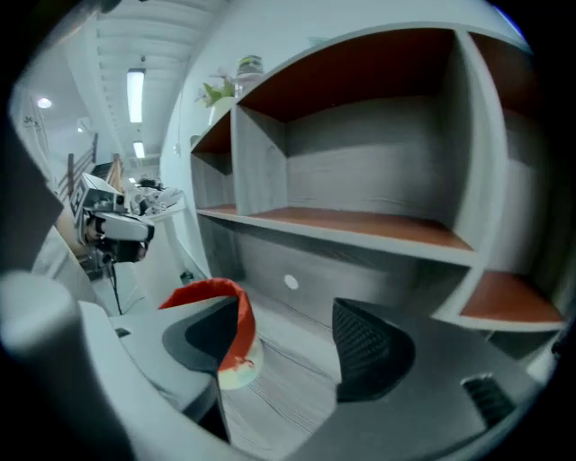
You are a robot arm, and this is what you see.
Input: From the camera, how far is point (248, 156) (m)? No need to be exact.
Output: 0.22m
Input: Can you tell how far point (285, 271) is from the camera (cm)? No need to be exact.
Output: 39cm
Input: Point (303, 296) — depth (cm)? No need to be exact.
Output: 36cm
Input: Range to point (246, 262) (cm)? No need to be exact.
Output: 53cm
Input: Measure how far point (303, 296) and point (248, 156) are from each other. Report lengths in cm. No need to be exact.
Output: 37cm
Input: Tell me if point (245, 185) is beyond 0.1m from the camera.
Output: Yes
